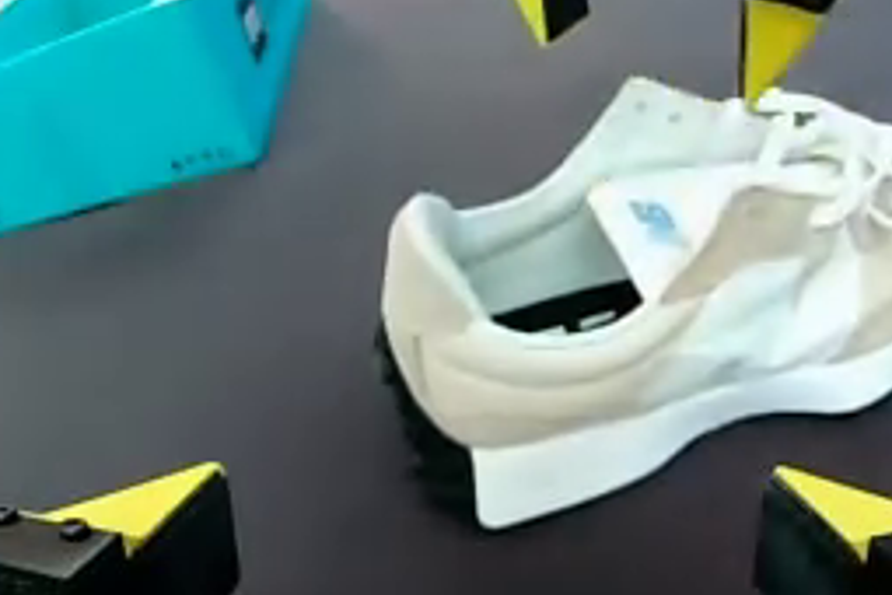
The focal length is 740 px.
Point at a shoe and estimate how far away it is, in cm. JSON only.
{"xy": [722, 260], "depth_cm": 22.4}
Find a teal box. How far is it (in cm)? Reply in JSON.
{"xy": [99, 92], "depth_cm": 46.8}
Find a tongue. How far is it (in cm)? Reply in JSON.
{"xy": [659, 218], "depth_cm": 25.5}
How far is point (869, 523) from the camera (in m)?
0.077
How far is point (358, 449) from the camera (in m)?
0.309
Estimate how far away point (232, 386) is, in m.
0.352
